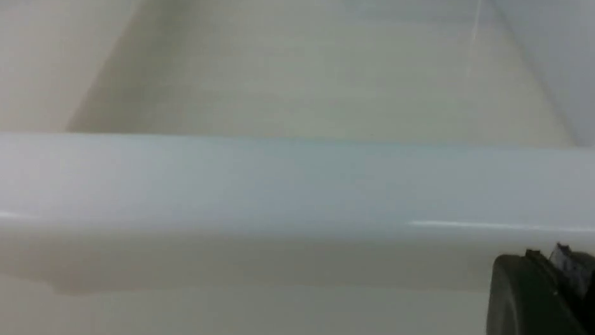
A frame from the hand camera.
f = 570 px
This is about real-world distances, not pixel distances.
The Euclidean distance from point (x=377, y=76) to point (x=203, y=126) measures 15.3 cm.
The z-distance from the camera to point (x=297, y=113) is 41.7 cm.
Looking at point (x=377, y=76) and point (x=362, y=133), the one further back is point (x=377, y=76).
